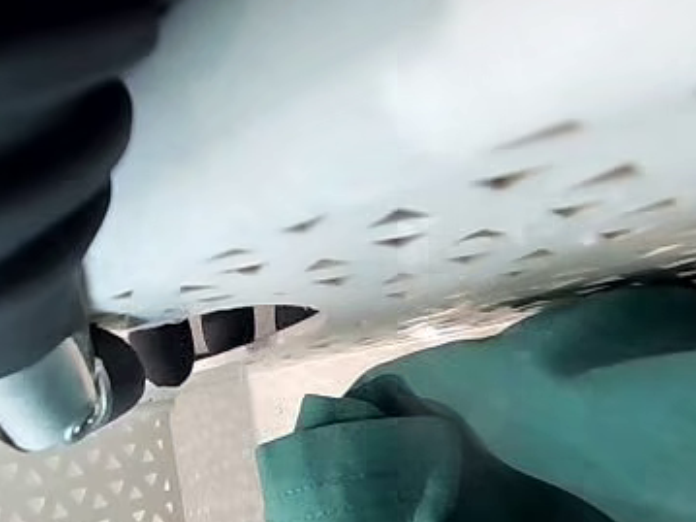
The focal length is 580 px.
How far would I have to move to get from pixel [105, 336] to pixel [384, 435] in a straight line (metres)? About 0.069 m
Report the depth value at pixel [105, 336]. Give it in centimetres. About 10.5 cm
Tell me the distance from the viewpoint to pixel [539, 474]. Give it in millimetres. About 130 mm
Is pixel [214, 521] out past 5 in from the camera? Yes
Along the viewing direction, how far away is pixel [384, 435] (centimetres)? About 14.0 cm
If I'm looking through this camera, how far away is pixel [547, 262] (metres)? About 0.107 m
